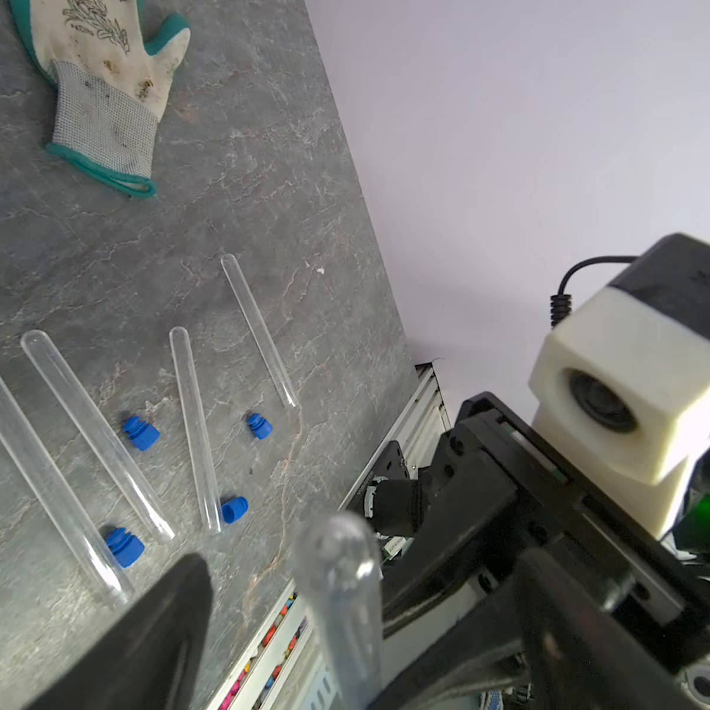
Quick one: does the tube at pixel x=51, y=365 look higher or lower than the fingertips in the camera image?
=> higher
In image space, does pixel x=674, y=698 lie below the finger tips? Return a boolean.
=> true
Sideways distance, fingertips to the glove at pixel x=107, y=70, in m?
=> 0.175 metres to the left
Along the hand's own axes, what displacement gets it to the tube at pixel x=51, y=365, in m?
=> 0.178 metres to the left, 0.025 metres down, 0.143 metres forward
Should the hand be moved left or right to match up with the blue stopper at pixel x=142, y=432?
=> left
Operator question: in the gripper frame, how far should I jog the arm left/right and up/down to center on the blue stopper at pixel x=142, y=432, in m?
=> 0.139 metres to the left, 0.076 metres down
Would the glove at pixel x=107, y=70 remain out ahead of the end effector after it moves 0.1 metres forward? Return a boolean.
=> true
